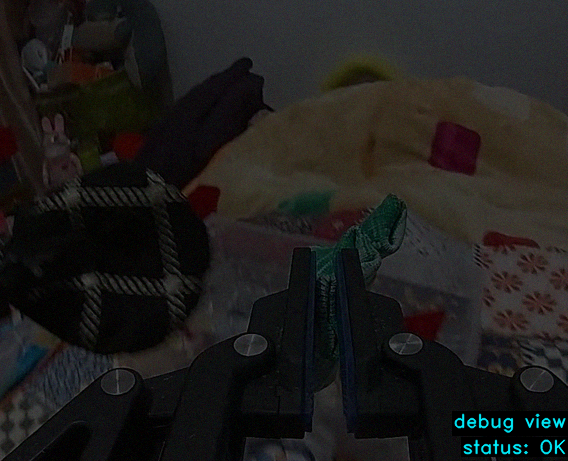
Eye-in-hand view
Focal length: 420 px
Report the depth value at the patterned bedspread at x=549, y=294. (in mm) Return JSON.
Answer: {"value_mm": 434}
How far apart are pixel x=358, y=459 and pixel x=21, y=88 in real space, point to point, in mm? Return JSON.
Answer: {"value_mm": 1998}
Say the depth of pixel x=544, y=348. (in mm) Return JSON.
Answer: {"value_mm": 316}
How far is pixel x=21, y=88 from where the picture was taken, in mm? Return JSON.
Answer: {"value_mm": 1599}
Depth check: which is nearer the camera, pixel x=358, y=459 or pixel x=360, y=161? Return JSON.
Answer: {"value": "pixel x=358, y=459"}
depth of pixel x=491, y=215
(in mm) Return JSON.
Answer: {"value_mm": 574}
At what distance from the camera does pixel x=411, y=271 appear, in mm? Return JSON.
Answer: {"value_mm": 463}
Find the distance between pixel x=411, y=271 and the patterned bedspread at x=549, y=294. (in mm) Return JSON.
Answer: {"value_mm": 178}
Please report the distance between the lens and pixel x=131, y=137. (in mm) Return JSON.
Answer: {"value_mm": 1282}
